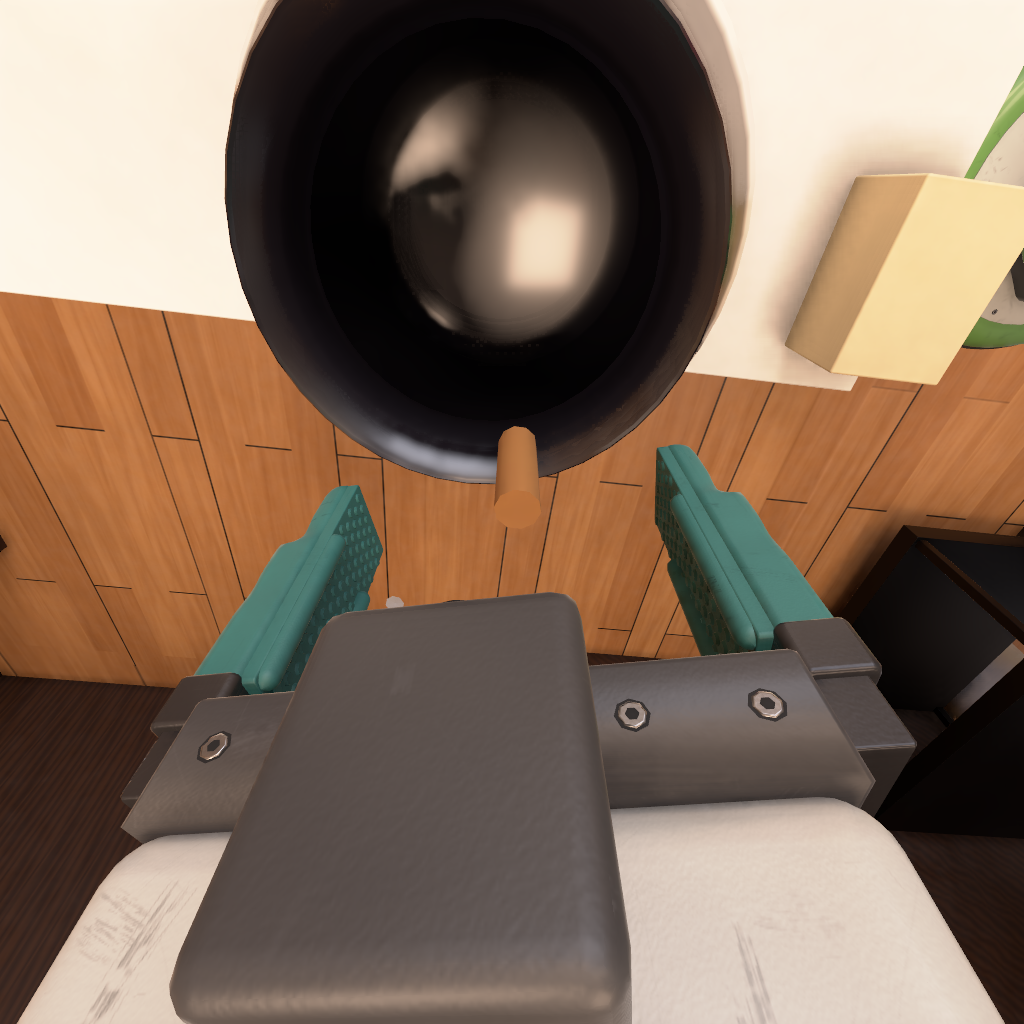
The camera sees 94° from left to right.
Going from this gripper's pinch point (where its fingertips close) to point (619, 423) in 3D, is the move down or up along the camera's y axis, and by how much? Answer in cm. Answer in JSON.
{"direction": "up", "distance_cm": 3.4}

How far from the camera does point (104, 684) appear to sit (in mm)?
1996

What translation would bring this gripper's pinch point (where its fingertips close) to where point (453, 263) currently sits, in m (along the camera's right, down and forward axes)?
(-0.049, -0.206, 0.242)

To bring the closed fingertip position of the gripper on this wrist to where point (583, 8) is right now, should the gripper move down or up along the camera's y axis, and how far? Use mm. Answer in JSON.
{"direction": "up", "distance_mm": 139}

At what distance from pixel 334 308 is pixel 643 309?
228 millimetres

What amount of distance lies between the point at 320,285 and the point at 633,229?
0.275 metres

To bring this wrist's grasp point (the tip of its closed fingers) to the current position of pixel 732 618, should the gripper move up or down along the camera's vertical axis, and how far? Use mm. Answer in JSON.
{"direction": "down", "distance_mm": 23}

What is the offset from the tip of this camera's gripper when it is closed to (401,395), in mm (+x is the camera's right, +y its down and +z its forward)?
(-53, -53, 73)

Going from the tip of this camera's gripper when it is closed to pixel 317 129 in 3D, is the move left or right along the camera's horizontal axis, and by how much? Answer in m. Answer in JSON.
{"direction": "left", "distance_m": 0.068}

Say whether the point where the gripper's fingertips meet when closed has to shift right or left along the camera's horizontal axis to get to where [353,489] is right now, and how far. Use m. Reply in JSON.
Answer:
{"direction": "left", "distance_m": 0.050}

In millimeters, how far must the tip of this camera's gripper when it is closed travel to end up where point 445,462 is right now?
64

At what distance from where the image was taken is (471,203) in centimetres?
37.6

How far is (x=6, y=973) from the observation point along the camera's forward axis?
1.291 metres

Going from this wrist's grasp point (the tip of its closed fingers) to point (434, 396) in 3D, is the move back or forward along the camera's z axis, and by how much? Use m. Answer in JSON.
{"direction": "forward", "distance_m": 0.225}

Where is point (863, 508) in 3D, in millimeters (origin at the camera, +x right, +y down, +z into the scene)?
(1092, -11, 1476)

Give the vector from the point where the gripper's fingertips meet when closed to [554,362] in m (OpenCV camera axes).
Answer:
(0.038, -0.127, 0.257)

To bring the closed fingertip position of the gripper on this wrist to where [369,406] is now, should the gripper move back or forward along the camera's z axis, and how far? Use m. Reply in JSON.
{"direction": "forward", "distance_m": 0.045}

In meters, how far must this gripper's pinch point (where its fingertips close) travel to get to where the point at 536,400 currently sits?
0.250

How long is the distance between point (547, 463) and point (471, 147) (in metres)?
0.295

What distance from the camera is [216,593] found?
1705 millimetres
